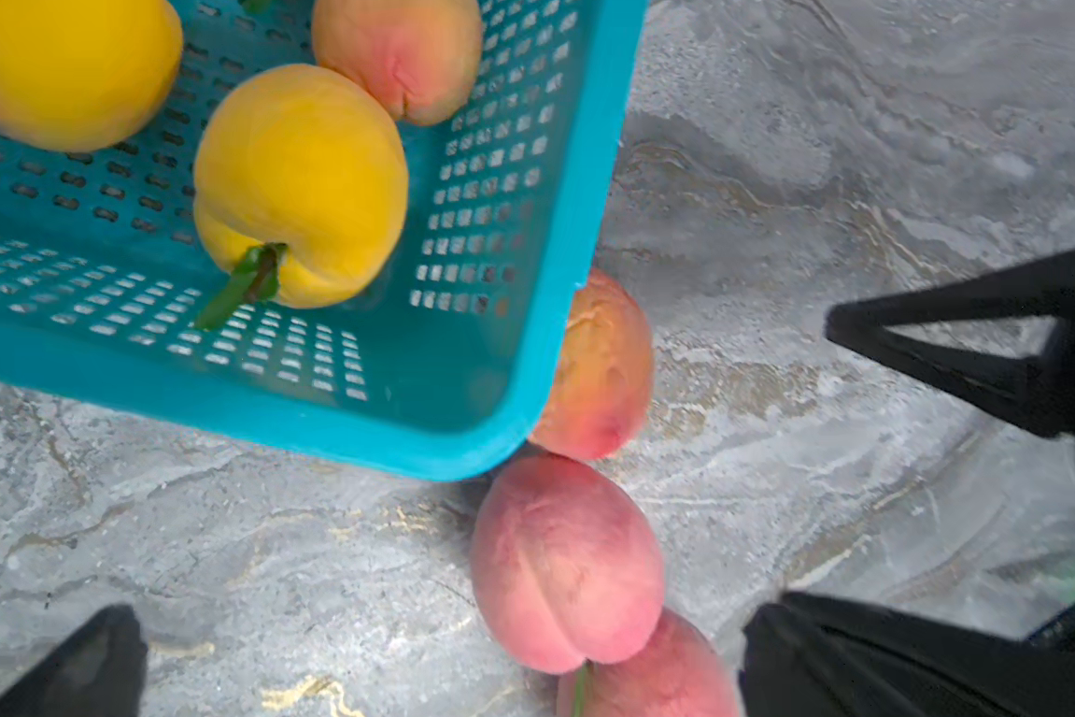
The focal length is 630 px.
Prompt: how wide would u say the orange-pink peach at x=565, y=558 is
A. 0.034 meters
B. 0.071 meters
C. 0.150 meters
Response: B

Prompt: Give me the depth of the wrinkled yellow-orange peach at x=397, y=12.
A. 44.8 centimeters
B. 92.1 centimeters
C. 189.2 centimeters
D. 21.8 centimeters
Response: D

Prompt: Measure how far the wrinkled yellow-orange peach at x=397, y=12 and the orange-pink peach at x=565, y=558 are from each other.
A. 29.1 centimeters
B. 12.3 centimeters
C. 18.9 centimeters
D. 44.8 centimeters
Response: C

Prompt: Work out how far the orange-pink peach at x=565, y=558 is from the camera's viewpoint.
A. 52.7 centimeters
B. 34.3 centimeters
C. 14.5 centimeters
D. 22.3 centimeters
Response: D

